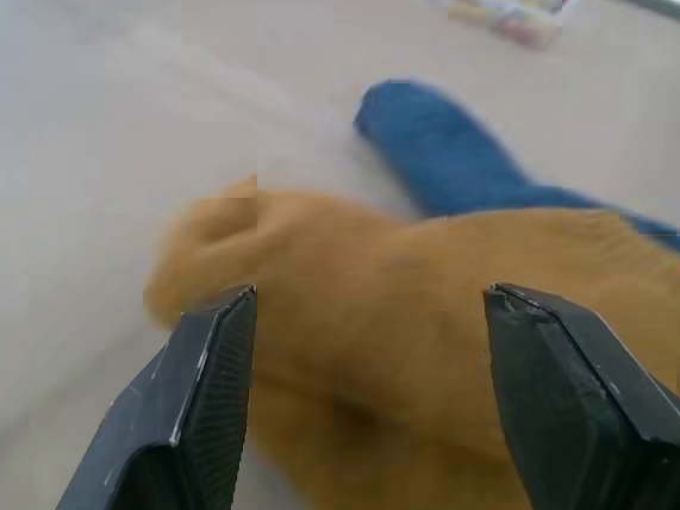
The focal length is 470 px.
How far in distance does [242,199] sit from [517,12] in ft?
1.130

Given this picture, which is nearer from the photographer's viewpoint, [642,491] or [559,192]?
[642,491]

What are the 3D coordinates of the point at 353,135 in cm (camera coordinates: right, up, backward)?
(0.7, 6.0, -23.7)

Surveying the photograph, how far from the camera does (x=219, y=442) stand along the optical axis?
0.069 metres

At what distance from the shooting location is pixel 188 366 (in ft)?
0.220

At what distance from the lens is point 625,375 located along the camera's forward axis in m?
0.065

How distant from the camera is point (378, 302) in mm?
107

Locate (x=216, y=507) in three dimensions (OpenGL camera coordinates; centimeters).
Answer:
(-1.8, -3.7, -6.7)

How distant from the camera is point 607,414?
61 millimetres

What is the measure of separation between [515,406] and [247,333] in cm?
5.0

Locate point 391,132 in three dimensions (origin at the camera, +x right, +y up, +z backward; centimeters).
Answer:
(2.4, 5.7, -21.8)

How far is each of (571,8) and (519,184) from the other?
261 mm

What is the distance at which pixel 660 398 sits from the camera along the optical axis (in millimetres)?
62

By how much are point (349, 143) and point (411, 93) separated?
0.038 metres

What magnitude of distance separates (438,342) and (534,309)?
28 mm

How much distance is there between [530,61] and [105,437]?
0.344m

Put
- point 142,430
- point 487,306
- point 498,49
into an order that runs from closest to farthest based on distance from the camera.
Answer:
point 142,430, point 487,306, point 498,49

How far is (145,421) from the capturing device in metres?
0.060

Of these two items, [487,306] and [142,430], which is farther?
[487,306]

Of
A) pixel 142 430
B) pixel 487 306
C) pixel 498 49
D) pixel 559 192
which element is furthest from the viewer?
pixel 498 49

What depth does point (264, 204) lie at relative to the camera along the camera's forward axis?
12.6 centimetres

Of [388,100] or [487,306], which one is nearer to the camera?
[487,306]

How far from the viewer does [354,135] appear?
0.779 feet
